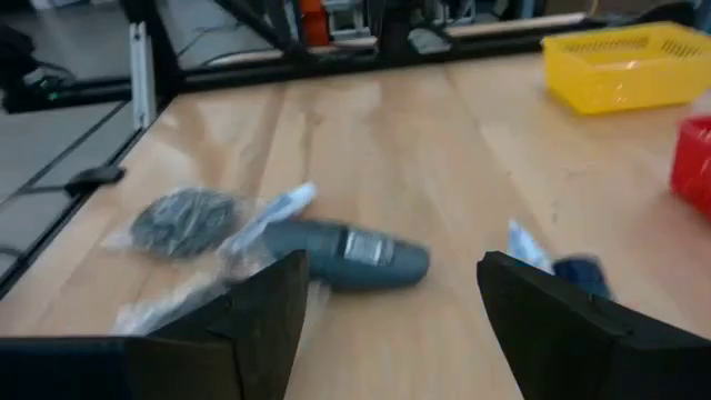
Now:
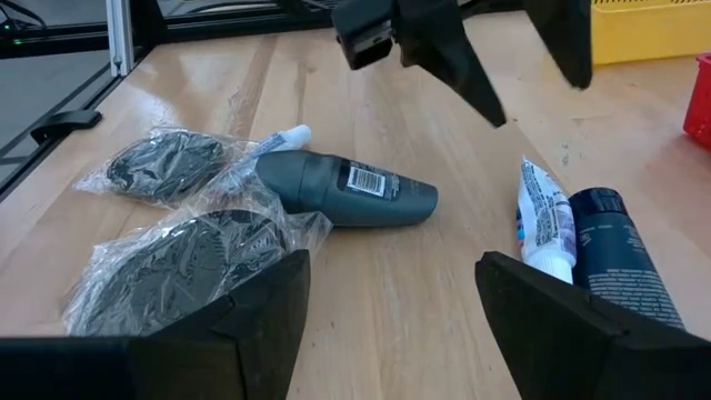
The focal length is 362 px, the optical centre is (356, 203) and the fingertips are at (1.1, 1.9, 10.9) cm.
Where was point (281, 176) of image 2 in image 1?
[286, 243]
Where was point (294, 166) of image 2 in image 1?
[298, 235]
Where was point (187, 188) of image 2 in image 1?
[202, 248]
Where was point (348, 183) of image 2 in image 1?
[346, 251]
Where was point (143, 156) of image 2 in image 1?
[163, 214]
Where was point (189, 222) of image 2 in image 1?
[203, 290]
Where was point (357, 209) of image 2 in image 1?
[354, 272]
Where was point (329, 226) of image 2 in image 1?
[328, 291]
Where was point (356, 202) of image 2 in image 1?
[353, 266]
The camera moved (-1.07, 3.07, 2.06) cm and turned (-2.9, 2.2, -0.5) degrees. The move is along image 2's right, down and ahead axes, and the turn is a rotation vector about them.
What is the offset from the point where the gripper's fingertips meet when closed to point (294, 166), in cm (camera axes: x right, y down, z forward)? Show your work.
Match in image 1: (298, 235)
Lens distortion: small
Corrected for the turn = (298, 235) rotated by (2.9, -2.2, 0.5) degrees = (284, 216)
Parallax in y = 216 − 166 = 50 px
Pixels from centre = 216 − 203 = 13 px
Depth = (focal length × move down − pixels from centre × move ahead) / parallax = (362 × 3.07 − 13 × 2.06) / 50 = (1111.34 − 26.78) / 50 = 1084.56 / 50 = 21.7 cm
Right of the camera = (x − centre x) × depth / focal length = (294 − 356) × 21.7 / 362 = -3.7 cm
Down from the camera = (y − centre y) × depth / focal length = (166 − 203) × 21.7 / 362 = -2.2 cm
From the fingertips = (right, down, depth) − fingertips = (-3.7, -2.2, 21.7) − (1.1, 1.9, 10.9) = (-4.8, -4.1, 10.8) cm
Is that point where the fingertips would close? no
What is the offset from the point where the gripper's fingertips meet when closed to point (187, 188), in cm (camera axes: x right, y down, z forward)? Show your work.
Match in image 1: (202, 248)
Lens distortion: small
Corrected for the turn = (202, 248) rotated by (2.9, -2.2, 0.5) degrees = (186, 229)
Parallax in y = 229 − 188 = 41 px
Pixels from centre = 229 − 203 = 26 px
Depth = (focal length × move down − pixels from centre × move ahead) / parallax = (362 × 3.07 − 26 × 2.06) / 41 = (1111.34 − 53.56) / 41 = 1057.78 / 41 = 25.8 cm
Right of the camera = (x − centre x) × depth / focal length = (187 − 356) × 25.8 / 362 = -12.0 cm
Down from the camera = (y − centre y) × depth / focal length = (188 − 203) × 25.8 / 362 = -1.1 cm
From the fingertips = (right, down, depth) − fingertips = (-12.0, -1.1, 25.8) − (1.1, 1.9, 10.9) = (-13.1, -3.0, 14.9) cm
Is that point where the fingertips would close? no
